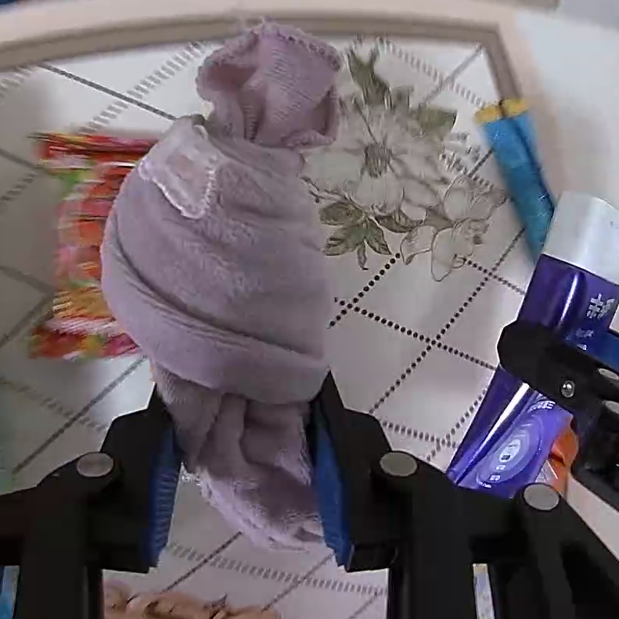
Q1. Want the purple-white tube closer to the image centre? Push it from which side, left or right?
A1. Right

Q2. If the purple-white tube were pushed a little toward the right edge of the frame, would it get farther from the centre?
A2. Yes

